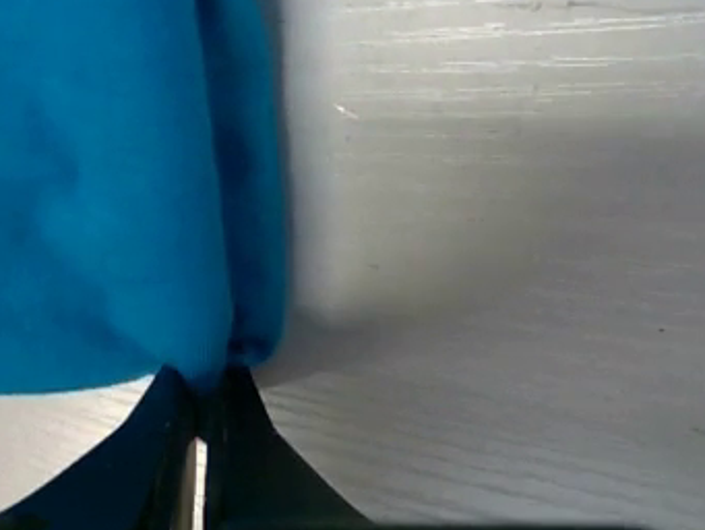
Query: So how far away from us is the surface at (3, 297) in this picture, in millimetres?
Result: Close to 129 millimetres.
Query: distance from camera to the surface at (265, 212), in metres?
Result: Maybe 0.118 metres.
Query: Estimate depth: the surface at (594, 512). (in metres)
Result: I'd estimate 0.129 metres.
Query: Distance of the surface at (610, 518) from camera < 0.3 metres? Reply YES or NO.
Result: YES.
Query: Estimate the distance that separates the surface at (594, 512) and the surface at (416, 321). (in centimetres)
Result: Around 4.1 centimetres.
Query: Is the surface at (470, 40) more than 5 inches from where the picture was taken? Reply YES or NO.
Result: NO.
